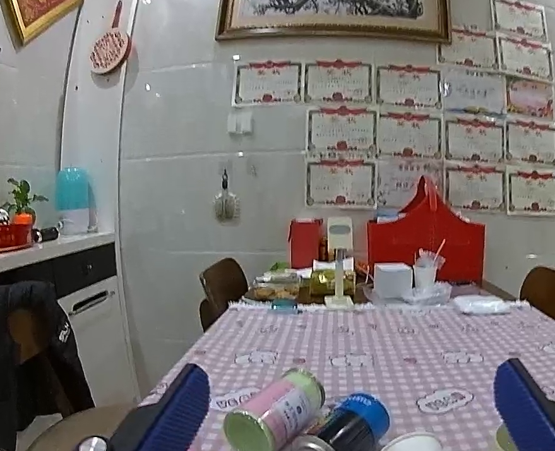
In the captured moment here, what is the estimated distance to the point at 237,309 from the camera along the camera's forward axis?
39.53 inches

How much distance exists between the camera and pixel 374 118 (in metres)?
1.473

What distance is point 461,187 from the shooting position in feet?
4.704

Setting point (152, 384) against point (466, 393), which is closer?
point (466, 393)

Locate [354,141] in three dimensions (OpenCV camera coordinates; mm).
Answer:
(295, -335, 1491)

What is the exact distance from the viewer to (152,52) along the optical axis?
5.254ft

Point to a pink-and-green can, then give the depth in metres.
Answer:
(274, 414), 0.396 metres

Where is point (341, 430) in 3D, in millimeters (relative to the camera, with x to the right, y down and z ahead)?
(59, 206, 350)

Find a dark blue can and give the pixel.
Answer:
(344,438)

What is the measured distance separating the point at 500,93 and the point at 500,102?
0.134ft

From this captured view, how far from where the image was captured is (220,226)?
1.595 metres

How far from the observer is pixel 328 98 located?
1496mm

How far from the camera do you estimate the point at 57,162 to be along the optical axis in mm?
1653

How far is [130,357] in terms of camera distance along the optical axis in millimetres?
1682

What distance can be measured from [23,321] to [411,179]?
1437 millimetres

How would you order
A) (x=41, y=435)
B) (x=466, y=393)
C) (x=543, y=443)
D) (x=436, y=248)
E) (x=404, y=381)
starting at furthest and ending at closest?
(x=436, y=248) > (x=41, y=435) > (x=404, y=381) > (x=466, y=393) > (x=543, y=443)

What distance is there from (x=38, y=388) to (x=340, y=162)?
53.21 inches

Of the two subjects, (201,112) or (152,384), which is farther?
(152,384)

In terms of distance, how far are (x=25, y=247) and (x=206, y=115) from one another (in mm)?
880
